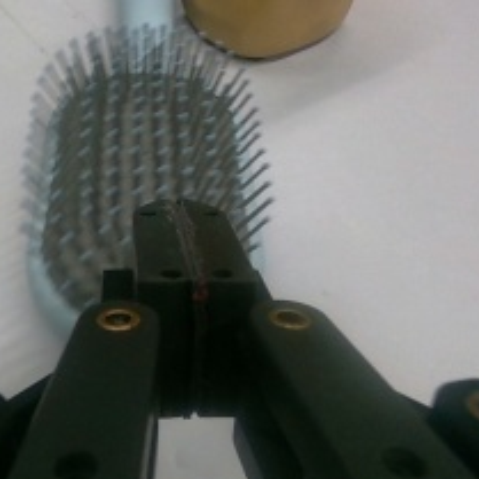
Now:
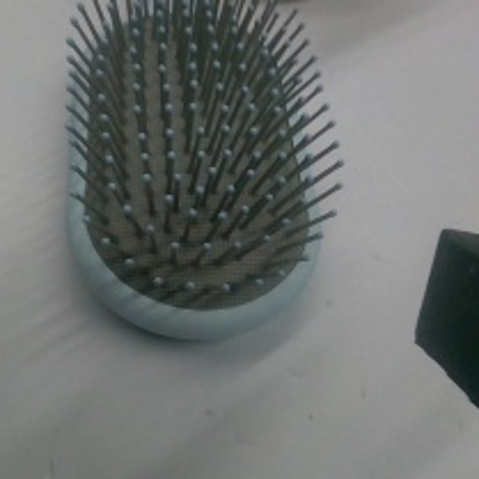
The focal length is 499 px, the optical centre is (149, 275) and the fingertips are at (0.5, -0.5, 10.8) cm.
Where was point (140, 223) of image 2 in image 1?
[98, 269]
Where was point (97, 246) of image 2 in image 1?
[56, 285]
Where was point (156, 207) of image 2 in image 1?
[113, 254]
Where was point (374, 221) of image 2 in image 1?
[324, 259]
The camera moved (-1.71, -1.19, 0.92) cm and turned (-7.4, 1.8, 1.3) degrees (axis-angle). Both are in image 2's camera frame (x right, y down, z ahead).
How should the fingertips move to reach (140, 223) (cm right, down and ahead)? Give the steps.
Same point in image 1: (98, 269)
Lens distortion: small
Corrected for the turn = (98, 269) rotated by (7.4, -1.8, -1.3) degrees = (81, 205)
Disparity in x = 81 − 140 = -59 px
Pixels from centre = 81 − 149 = -68 px
Depth = (focal length × move right − pixels from centre × move ahead) / disparity = (499 × (-1.71) − (-68) × 0.92) / (-59) = (-853.29 − (-62.56)) / (-59) = -790.73 / (-59) = 13.4 cm
Right of the camera = (x − centre x) × depth / focal length = (140 − 149) × 13.4 / 499 = -0.2 cm
Down from the camera = (y − centre y) × depth / focal length = (223 − 275) × 13.4 / 499 = -1.4 cm
From the fingertips = (right, down, depth) − fingertips = (-0.2, -1.4, 13.4) − (0.5, -0.5, 10.8) = (-0.7, -0.9, 2.6) cm
Between the fingers? no
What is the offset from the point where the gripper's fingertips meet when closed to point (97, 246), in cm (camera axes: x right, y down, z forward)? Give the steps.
Same point in image 1: (56, 285)
Lens distortion: small
Corrected for the turn = (56, 285) rotated by (7.4, -1.8, -1.3) degrees = (39, 223)
Disparity in x = 39 − 97 = -58 px
Pixels from centre = 39 − 149 = -110 px
Depth = (focal length × move right − pixels from centre × move ahead) / disparity = (499 × (-1.71) − (-110) × 0.92) / (-58) = (-853.29 − (-101.2)) / (-58) = -752.09 / (-58) = 13.0 cm
Right of the camera = (x − centre x) × depth / focal length = (97 − 149) × 13.0 / 499 = -1.4 cm
Down from the camera = (y − centre y) × depth / focal length = (246 − 275) × 13.0 / 499 = -0.8 cm
From the fingertips = (right, down, depth) − fingertips = (-1.4, -0.8, 13.0) − (0.5, -0.5, 10.8) = (-1.9, -0.3, 2.2) cm
Between the fingers? no
